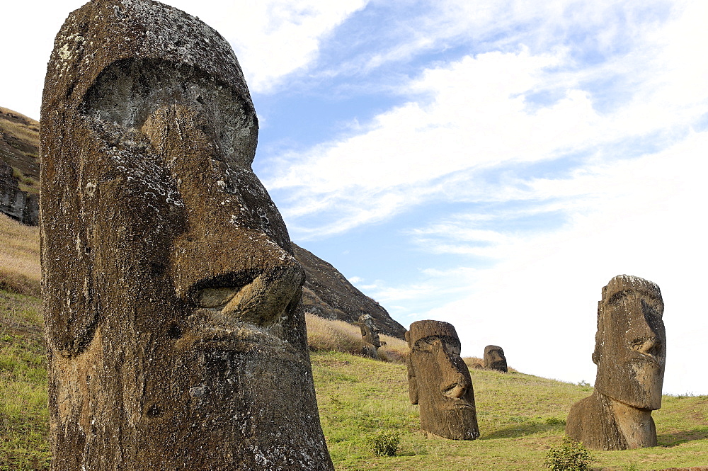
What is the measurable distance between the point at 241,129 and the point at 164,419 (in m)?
2.07

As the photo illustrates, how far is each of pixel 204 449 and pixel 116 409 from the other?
544 mm

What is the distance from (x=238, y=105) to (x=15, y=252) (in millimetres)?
28325

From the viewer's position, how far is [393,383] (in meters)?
22.5

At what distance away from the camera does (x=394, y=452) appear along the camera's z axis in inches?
475

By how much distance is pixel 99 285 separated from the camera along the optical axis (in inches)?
133

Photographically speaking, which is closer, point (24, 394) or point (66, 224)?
point (66, 224)

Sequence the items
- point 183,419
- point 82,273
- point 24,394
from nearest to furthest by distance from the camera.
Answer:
1. point 183,419
2. point 82,273
3. point 24,394

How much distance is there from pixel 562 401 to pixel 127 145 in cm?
1829

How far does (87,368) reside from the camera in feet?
11.2

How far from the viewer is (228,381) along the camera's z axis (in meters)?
3.03

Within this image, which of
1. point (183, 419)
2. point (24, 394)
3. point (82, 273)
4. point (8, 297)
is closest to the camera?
point (183, 419)

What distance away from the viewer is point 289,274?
10.5 ft

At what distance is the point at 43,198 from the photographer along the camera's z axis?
381cm

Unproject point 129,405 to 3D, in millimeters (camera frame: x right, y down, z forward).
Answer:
(-1068, 807, 3088)

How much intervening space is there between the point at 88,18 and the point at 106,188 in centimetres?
134

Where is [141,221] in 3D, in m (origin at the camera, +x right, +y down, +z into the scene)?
(-1.09, -0.07, 3.33)

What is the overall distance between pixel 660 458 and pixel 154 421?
10.3 metres

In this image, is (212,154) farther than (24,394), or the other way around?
(24,394)

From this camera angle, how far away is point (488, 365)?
111 feet

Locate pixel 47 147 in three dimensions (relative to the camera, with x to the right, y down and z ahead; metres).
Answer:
(-1.82, -0.52, 3.86)

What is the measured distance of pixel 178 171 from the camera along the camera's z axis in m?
3.61

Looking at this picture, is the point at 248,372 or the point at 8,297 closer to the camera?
the point at 248,372
